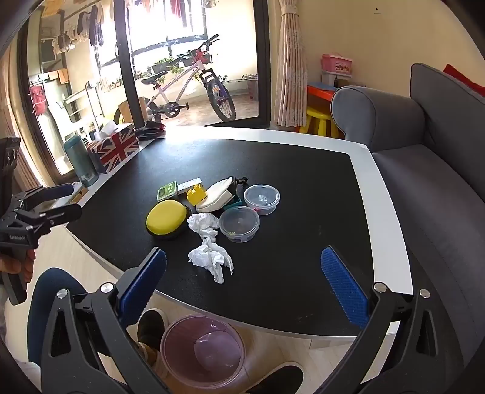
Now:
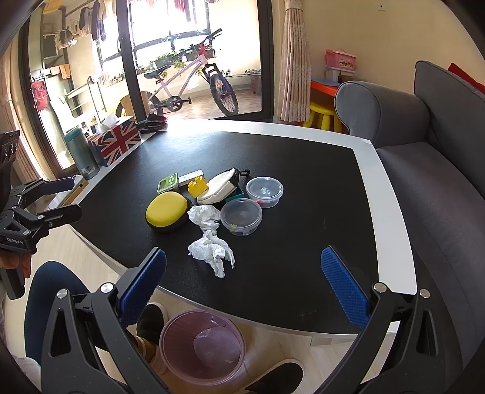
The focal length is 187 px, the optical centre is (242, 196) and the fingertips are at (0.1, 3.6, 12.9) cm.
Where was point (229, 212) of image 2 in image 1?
[227, 219]
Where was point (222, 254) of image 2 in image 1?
[221, 261]
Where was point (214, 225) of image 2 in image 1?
[213, 233]
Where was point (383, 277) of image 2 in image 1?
[378, 278]
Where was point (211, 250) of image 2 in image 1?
[210, 257]
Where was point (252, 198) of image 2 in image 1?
[250, 206]
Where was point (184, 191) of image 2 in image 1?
[183, 199]
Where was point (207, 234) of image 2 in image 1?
[207, 241]
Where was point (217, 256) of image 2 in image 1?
[217, 263]
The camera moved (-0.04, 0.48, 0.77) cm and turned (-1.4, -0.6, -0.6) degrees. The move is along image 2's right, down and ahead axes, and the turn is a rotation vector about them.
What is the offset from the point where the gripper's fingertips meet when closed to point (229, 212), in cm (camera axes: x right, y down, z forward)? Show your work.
Match in image 1: (227, 219)
Lens distortion: small
Corrected for the turn = (227, 219) rotated by (1.4, 0.6, 0.6) degrees = (229, 214)
Shift in y = 214 - 212 = 2 px, too small to triangulate
Estimated depth ≈ 27.4 cm
Right of the camera = (x - centre x) * depth / focal length = (229 - 242) * 27.4 / 187 = -1.9 cm
Down from the camera = (y - centre y) * depth / focal length = (212 - 196) * 27.4 / 187 = 2.3 cm
Offset = (right, down, depth) - fingertips = (-1.9, 2.3, 27.4) - (0.1, 3.6, 12.9) = (-2.0, -1.3, 14.5) cm
Between the fingers? no
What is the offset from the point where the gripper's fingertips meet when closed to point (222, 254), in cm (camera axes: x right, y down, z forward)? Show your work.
Match in image 1: (221, 261)
Lens distortion: small
Corrected for the turn = (221, 261) rotated by (1.4, 0.6, 0.6) degrees = (222, 256)
Shift in y = 256 - 254 = 2 px, too small to triangulate
Estimated depth ≈ 20.8 cm
Right of the camera ≈ -2.4 cm
Down from the camera ≈ 6.7 cm
Offset = (right, down, depth) - fingertips = (-2.4, 6.7, 20.8) - (0.1, 3.6, 12.9) = (-2.5, 3.1, 7.9) cm
Between the fingers? no
